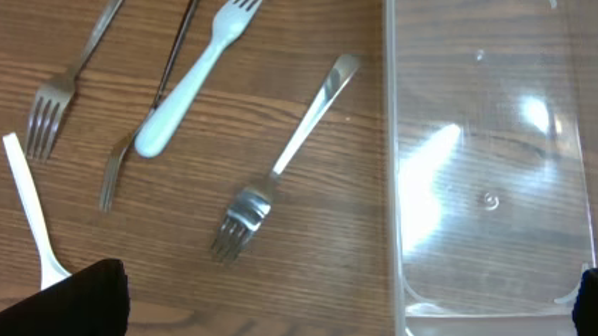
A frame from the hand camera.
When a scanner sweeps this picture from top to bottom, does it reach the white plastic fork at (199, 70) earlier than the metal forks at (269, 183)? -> yes
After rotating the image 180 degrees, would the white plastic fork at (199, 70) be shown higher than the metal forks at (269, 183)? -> no
